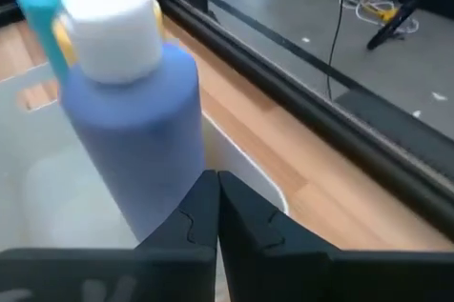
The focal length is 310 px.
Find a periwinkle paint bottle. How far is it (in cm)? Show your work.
Pixel: (130, 90)
Edges: (75, 131), (194, 63)
Apparent size = sqrt((194 - 75)^2 + (131 - 63)^2) = 137 px
Real size: about 4.5 cm
Distance from the camera = focal length * real size / apparent size = 310 * 4.5 / 137 = 10.2 cm
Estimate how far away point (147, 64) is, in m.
0.09
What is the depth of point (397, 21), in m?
1.63
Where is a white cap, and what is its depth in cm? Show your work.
Pixel: (109, 1)
Edges: (70, 37), (155, 21)
Apparent size = sqrt((155 - 70)^2 + (37 - 21)^2) = 86 px
Real size: about 2.4 cm
Distance from the camera = focal length * real size / apparent size = 310 * 2.4 / 86 = 8.7 cm
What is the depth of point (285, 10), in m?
2.04
